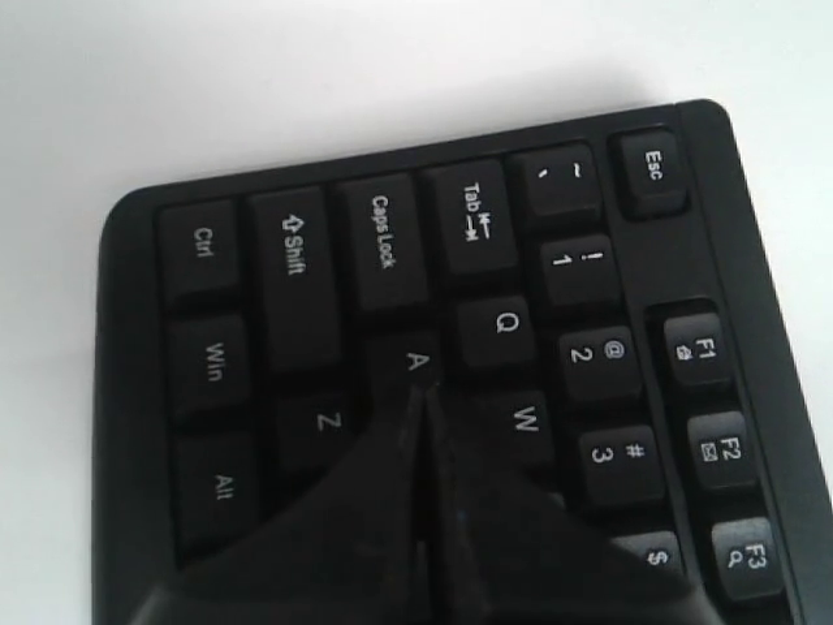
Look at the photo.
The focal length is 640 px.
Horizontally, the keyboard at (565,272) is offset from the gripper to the right.
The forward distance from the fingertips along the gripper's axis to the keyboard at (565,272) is 0.8 inches.
